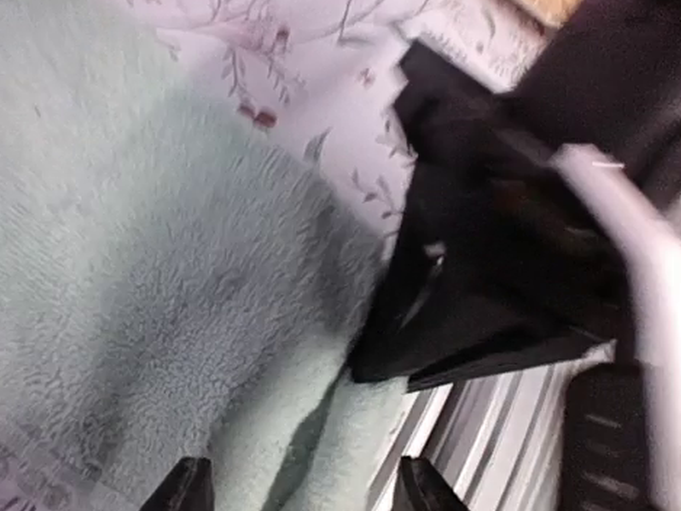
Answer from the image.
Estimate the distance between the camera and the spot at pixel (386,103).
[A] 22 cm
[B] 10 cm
A
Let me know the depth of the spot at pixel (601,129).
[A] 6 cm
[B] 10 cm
B
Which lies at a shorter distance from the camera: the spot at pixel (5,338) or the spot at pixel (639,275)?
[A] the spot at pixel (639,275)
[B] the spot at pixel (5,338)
A
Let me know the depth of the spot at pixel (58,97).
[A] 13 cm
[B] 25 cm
A
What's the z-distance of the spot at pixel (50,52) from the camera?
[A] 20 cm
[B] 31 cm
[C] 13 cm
C
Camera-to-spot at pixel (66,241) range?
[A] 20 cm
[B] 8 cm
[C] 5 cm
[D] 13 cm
D
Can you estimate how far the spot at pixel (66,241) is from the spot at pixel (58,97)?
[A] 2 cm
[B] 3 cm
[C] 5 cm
C
